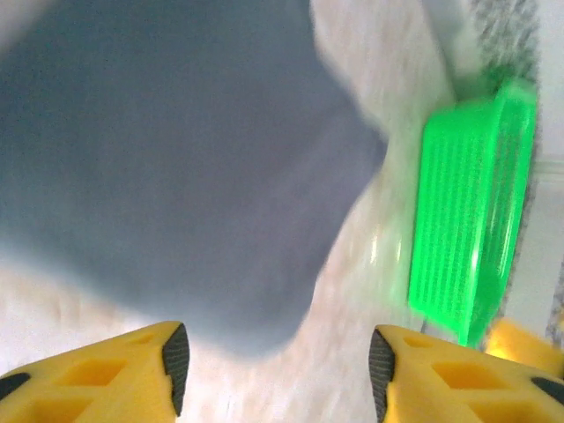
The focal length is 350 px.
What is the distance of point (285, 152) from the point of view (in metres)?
0.28

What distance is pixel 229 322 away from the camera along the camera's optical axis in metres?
0.27

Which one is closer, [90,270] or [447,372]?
[447,372]

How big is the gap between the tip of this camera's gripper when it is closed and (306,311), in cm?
25.8

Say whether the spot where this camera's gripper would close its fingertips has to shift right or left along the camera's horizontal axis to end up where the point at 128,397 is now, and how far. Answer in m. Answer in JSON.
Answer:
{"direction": "left", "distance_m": 0.027}

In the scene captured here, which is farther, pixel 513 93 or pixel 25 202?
pixel 513 93

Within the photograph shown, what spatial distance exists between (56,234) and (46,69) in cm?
7.7

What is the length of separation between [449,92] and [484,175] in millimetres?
192

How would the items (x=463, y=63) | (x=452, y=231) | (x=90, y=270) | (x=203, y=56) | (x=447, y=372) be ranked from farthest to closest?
1. (x=463, y=63)
2. (x=452, y=231)
3. (x=203, y=56)
4. (x=90, y=270)
5. (x=447, y=372)

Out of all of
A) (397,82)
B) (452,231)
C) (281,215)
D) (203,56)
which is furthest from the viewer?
(452,231)

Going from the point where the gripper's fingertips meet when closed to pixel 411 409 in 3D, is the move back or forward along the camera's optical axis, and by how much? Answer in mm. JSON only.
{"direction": "back", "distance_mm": 26}

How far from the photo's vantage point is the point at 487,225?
0.61 metres

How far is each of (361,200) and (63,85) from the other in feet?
0.99

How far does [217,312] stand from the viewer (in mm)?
257

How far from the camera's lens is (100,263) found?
0.19 metres

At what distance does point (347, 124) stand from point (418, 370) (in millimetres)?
301

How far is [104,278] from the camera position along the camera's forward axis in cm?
19.1

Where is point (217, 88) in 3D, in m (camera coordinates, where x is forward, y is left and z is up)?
(0.224, 0.038, 0.082)

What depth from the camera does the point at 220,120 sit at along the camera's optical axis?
0.755ft

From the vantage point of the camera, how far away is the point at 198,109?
217mm

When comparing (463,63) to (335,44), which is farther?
(463,63)

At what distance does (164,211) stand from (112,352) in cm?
14.5

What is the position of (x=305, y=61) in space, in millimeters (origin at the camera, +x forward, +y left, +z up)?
(281, -24, 125)

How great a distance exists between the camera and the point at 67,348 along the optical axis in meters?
0.18

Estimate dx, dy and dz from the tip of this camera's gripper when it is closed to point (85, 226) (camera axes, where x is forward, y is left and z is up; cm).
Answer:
(8.6, 10.0, 2.8)

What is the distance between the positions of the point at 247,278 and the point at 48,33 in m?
0.20

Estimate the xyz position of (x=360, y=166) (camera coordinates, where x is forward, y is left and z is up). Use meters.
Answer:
(0.373, -0.091, 0.051)
